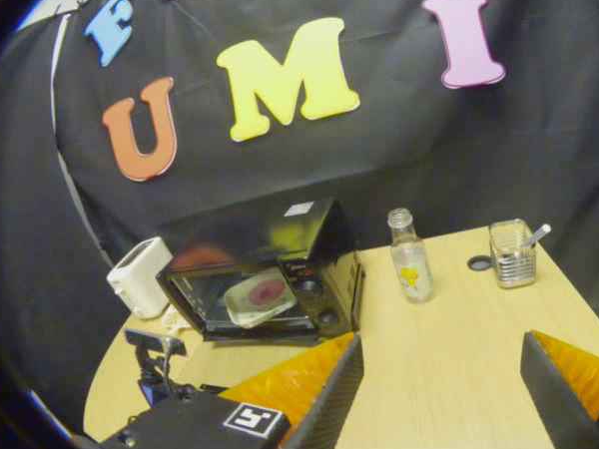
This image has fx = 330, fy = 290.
Question: the depth at the oven located at column 264, row 268?
Answer: 503 millimetres.

Question: Compared with point column 183, row 301, is point column 296, row 189 farther from the camera?
Answer: Yes.

Question: What's the depth of point column 449, row 314 in this frame?
Answer: 489 millimetres.

Question: please estimate depth for point column 441, row 42
Answer: 611 millimetres.

Question: Which one is closer up, point column 459, row 311 or point column 521, row 159?
Answer: Point column 459, row 311.

Question: The oven located at column 264, row 268 to point column 449, row 314, how far?
Answer: 324 millimetres.

Question: If you stretched a string from point column 421, row 264 straight to point column 521, row 159, how long would it be?
Answer: 473 millimetres.

Question: Tell me how far it is between point column 441, row 42 and point column 459, row 311.
Answer: 702 millimetres.

